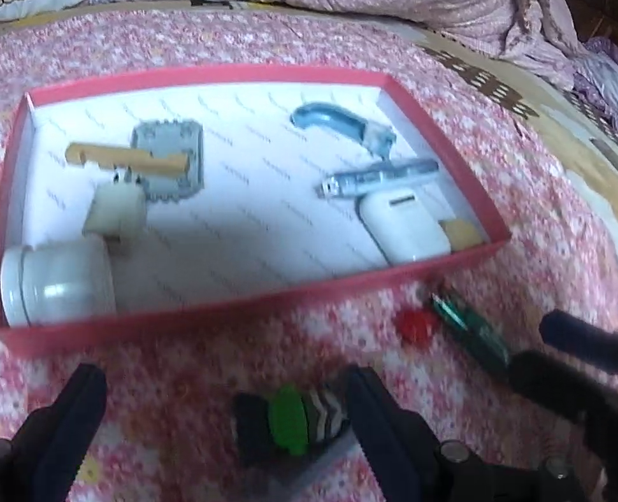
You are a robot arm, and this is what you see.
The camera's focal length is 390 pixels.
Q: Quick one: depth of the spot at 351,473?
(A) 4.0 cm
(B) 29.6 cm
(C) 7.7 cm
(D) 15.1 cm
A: D
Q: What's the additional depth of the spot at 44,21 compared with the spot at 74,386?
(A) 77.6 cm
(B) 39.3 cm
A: B
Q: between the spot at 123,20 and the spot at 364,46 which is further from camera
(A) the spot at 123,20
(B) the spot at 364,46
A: B
